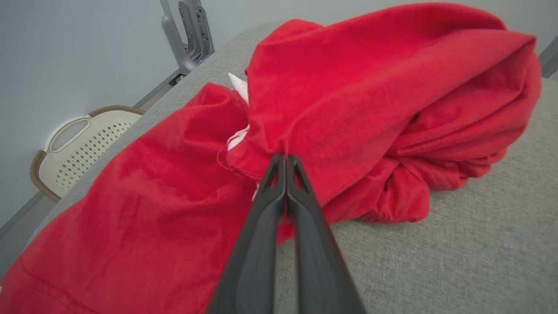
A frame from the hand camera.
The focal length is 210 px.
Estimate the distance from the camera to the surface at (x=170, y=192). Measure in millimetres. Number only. 132
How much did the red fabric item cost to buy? Can't tell from the photo
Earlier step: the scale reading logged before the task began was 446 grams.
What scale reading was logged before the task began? 446 grams
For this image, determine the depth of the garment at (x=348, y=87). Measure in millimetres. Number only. 114
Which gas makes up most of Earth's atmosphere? Nitrogen
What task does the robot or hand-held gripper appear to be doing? It seems to be handling a piece of cloth, perhaps to fold it or tidy it up.
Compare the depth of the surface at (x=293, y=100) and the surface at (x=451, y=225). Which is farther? surface at (x=451, y=225)
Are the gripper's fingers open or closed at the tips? The gripper is closed, with its fingertips together.
